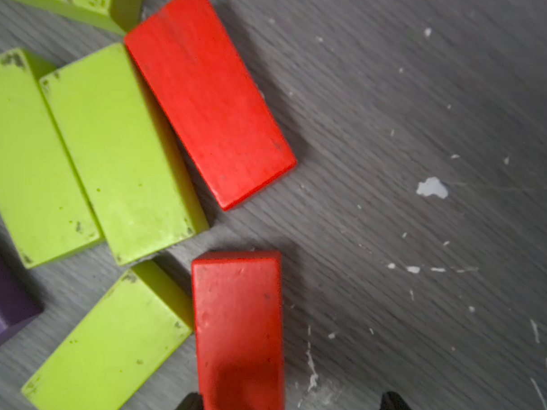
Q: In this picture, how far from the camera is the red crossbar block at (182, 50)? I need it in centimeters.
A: The red crossbar block at (182, 50) sits about 9.2 cm away.
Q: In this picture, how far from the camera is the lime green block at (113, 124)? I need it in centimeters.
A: The lime green block at (113, 124) sits about 9.5 cm away.
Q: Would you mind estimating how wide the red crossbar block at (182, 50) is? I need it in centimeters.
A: Just about 2.8 cm.
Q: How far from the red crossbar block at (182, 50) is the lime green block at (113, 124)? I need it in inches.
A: My estimate is 1.2 in.
